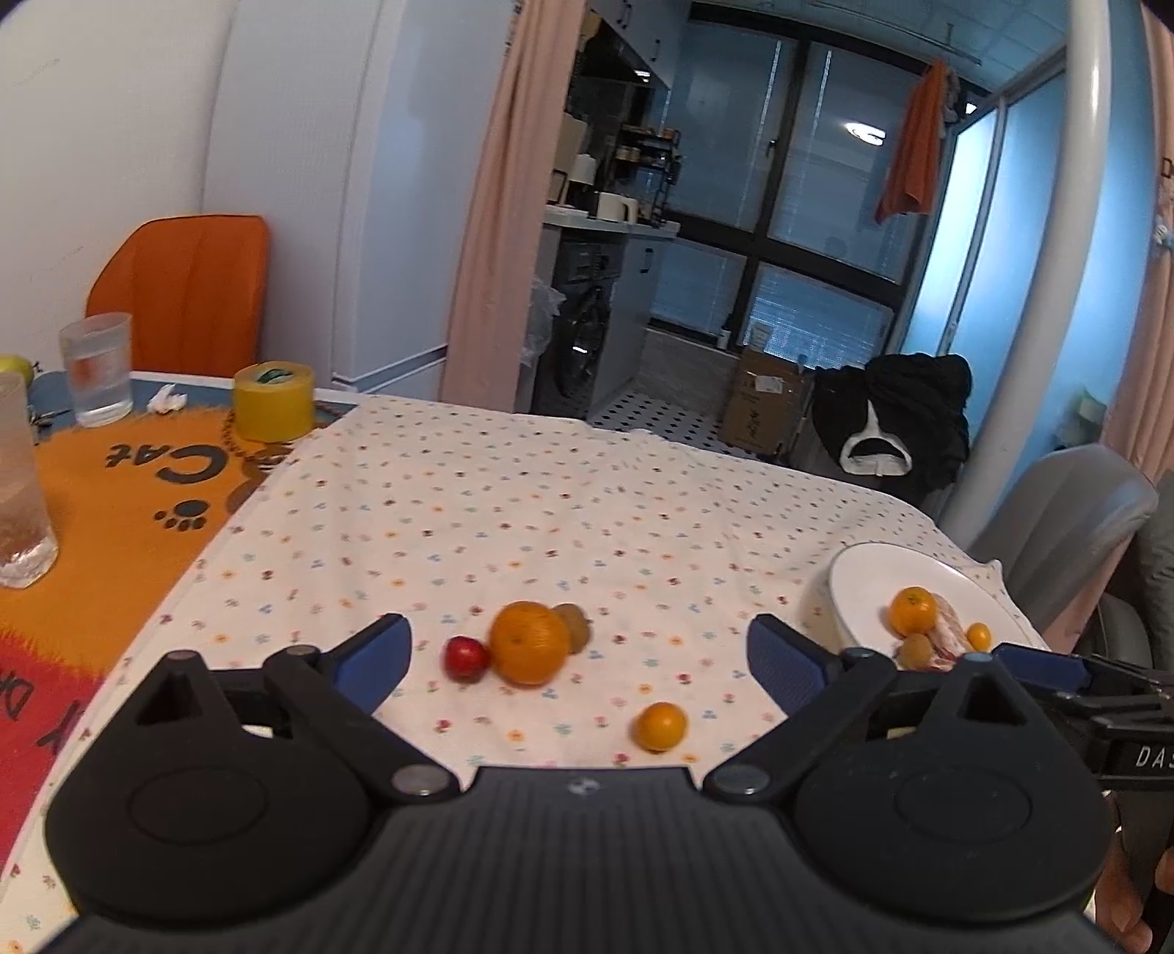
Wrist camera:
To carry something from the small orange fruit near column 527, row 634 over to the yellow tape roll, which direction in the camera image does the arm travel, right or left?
left

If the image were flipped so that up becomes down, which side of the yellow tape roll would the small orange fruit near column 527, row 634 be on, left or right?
right

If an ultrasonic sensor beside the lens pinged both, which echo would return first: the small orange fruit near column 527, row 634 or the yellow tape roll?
the small orange fruit

